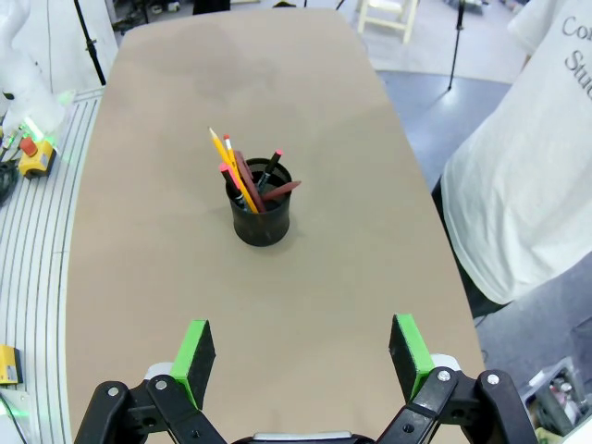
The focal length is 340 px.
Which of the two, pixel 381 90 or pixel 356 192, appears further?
pixel 381 90

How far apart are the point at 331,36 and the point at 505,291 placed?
700 mm

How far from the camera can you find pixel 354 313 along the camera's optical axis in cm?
44.3

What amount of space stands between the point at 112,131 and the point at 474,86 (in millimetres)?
2500

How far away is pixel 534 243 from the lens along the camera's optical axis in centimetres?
45.3

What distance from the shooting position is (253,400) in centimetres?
38.4

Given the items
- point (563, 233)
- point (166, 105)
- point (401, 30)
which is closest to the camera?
point (563, 233)

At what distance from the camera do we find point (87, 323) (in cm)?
40.7

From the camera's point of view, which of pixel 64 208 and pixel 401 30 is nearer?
pixel 64 208

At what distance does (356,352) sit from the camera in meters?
0.418

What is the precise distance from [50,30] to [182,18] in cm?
113.1

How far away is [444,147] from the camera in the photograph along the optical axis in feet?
6.041

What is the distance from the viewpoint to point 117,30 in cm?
221.1

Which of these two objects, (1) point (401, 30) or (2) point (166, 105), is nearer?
(2) point (166, 105)

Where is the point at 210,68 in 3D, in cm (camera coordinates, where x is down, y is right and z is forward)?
(-34.8, -18.5, 65.1)

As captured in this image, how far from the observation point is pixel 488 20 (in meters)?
2.793

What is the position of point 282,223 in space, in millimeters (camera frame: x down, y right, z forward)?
(-10, -18, 450)

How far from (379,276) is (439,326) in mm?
115

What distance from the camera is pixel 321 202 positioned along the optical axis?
51.7 centimetres

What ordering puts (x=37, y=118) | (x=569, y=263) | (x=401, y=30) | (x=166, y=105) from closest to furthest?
(x=569, y=263)
(x=166, y=105)
(x=37, y=118)
(x=401, y=30)

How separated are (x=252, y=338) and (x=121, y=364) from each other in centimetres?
18.7

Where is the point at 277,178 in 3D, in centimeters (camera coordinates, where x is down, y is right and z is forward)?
(-6.9, -2.5, 44.0)

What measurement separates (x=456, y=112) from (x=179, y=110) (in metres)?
1.990
